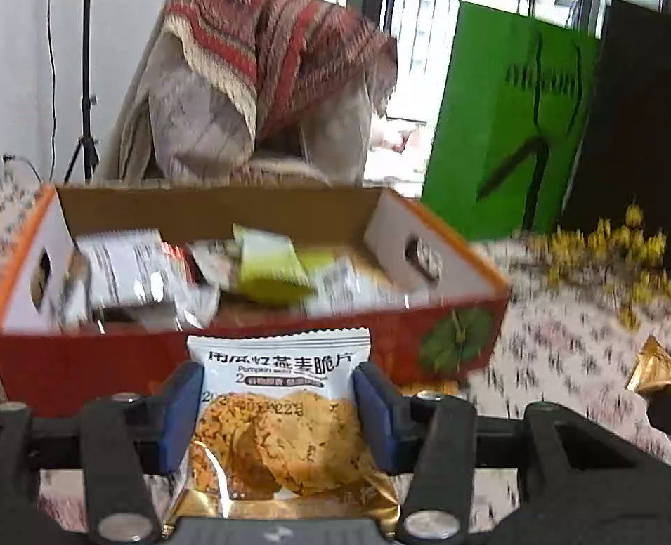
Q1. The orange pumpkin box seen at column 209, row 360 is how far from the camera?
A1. Roughly 14.0 centimeters.

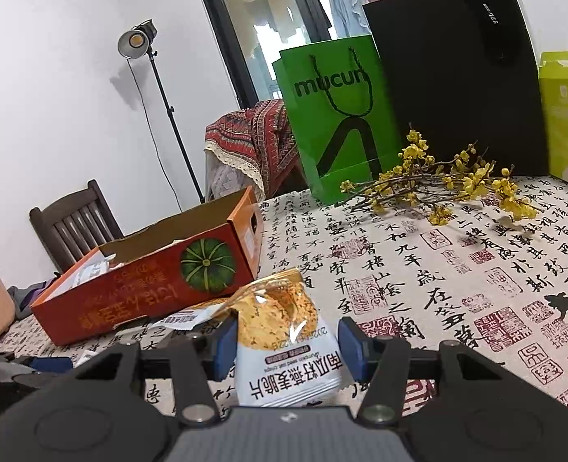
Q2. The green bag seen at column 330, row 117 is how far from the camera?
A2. Roughly 46.8 centimeters.

